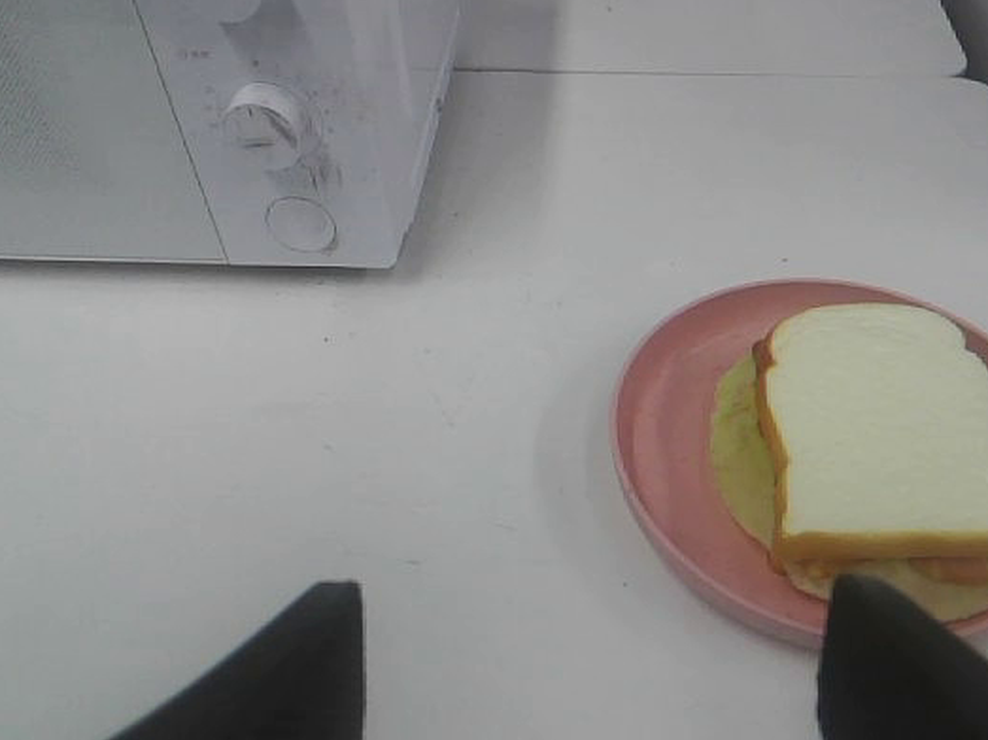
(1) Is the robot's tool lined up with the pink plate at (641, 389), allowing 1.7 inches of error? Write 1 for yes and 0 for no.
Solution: 0
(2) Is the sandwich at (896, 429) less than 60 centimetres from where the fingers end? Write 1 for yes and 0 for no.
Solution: 1
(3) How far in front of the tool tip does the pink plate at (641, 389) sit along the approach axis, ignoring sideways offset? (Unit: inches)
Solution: 13 inches
